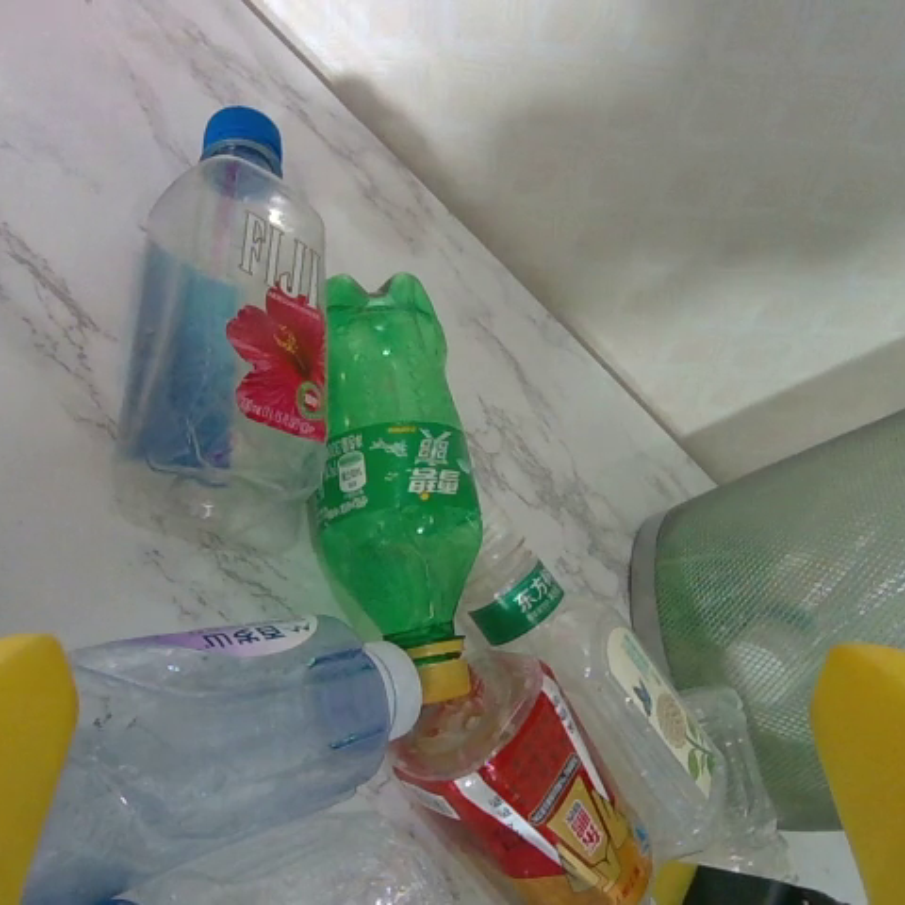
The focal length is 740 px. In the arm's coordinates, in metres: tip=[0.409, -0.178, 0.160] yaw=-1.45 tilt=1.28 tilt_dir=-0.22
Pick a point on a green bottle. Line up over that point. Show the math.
Green bottle: at (391, 483)
Going straight down, the gripper lands at: (93, 770)
Error right in the picture ≈ 0.076 m
Error up in the picture ≈ 0.106 m
Picture right, in the arm's axes = (cos(yaw), sin(yaw)) = (cos(-1.45), sin(-1.45)) = (0.121, -0.993)
Picture up, in the arm's axes = (-sin(yaw), cos(yaw)) = (0.993, 0.121)
Move = error right × picture right + error up × picture up = 0.076 × (0.121, -0.993) + 0.106 × (0.993, 0.121) = (0.114, -0.063) m
Target = tip + move = (0.409, -0.178) + (0.114, -0.063) = (0.523, -0.241) m
Distance to move = √(0.114² + (-0.063)²) = 0.130 m
Lined up before moving (within 0.02 m)? 0.130 ≥ 0.02, so no
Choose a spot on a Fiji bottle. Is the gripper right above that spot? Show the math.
Fiji bottle: at (223, 321)
Going straight down, the gripper lands at: (93, 770)
Error right in the picture ≈ 0.002 m
Error up in the picture ≈ 0.128 m
Picture right, in the arm's axes = (cos(yaw), sin(yaw)) = (cos(-1.45), sin(-1.45)) = (0.121, -0.993)
Picture up, in the arm's axes = (-sin(yaw), cos(yaw)) = (0.993, 0.121)
Move = error right × picture right + error up × picture up = 0.002 × (0.121, -0.993) + 0.128 × (0.993, 0.121) = (0.127, 0.014) m
Target = tip + move = (0.409, -0.178) + (0.127, 0.014) = (0.536, -0.164) m
Distance to move = √(0.127² + 0.014²) = 0.128 m
Lined up (within 0.02 m)? 0.128 ≥ 0.02, so no
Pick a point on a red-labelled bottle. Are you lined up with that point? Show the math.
Red-labelled bottle: at (534, 783)
Going straight down, the gripper lands at: (93, 770)
Error right in the picture ≈ 0.142 m
Error up in the picture ≈ 0.018 m
Picture right, in the arm's axes = (cos(yaw), sin(yaw)) = (cos(-1.45), sin(-1.45)) = (0.121, -0.993)
Picture up, in the arm's axes = (-sin(yaw), cos(yaw)) = (0.993, 0.121)
Move = error right × picture right + error up × picture up = 0.142 × (0.121, -0.993) + 0.018 × (0.993, 0.121) = (0.035, -0.139) m
Target = tip + move = (0.409, -0.178) + (0.035, -0.139) = (0.444, -0.317) m
Distance to move = √(0.035² + (-0.139)²) = 0.143 m
Lined up (within 0.02 m)? 0.143 ≥ 0.02, so no
